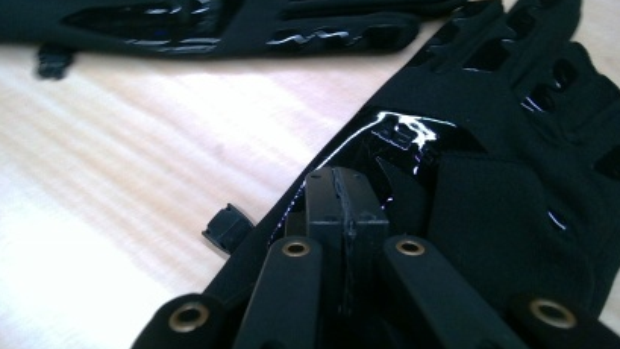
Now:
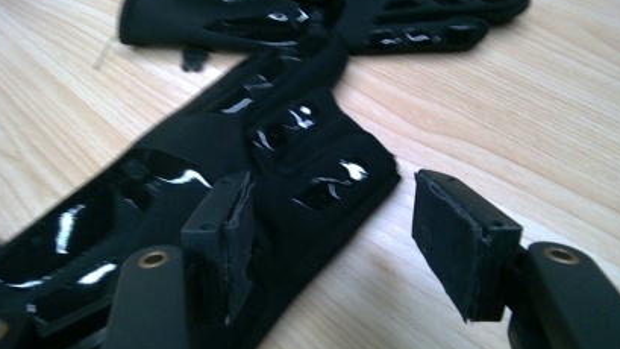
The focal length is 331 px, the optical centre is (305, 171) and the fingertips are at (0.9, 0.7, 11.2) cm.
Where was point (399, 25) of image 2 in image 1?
[311, 20]
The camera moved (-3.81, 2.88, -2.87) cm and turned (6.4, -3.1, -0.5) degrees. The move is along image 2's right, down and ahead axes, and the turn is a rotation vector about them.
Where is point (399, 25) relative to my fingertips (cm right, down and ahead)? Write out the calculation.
In image 1: (311, 20)
Lens distortion: small
Corrected for the turn = (311, 20) rotated by (-6.4, 3.1, 0.5) degrees = (329, 62)
Parallax in x = 329 - 399 = -70 px
Pixels from centre = 329 - 305 = 24 px
Depth = (focal length · move right - pixels from centre · move ahead) / parallax = (331 · (-3.81) - 24 · (-2.87)) / (-70) = (-1261.11 - (-68.88)) / (-70) = -1192.23 / (-70) = 17.0 cm
Right of the camera = (x - centre x) · depth / focal length = (399 - 305) · 17.0 / 331 = 4.8 cm
Down from the camera = (y - centre y) · depth / focal length = (25 - 171) · 17.0 / 331 = -7.5 cm
Offset = (right, down, depth) - fingertips = (4.8, -7.5, 17.0) - (0.9, 0.7, 11.2) = (3.9, -8.2, 5.8) cm
Between the fingers? no
